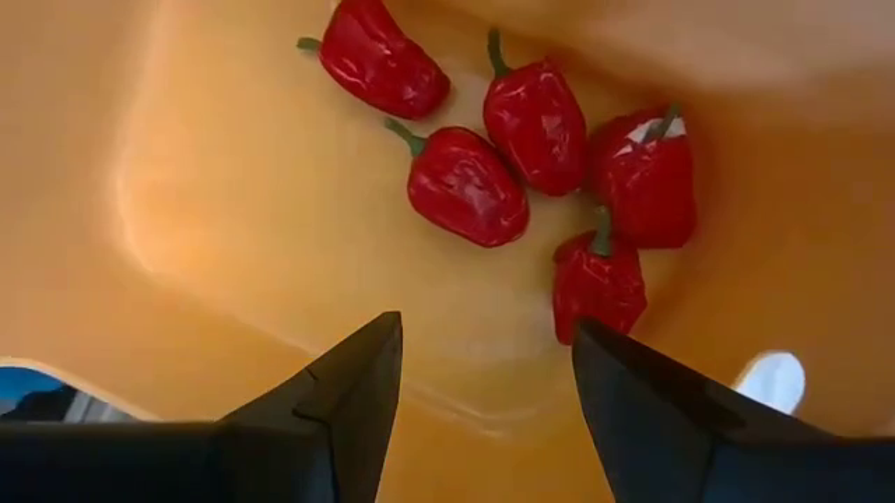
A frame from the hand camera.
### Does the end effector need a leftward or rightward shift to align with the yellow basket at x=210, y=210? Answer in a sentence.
In the photo, the yellow basket at x=210, y=210 is found to the left of the gripper.

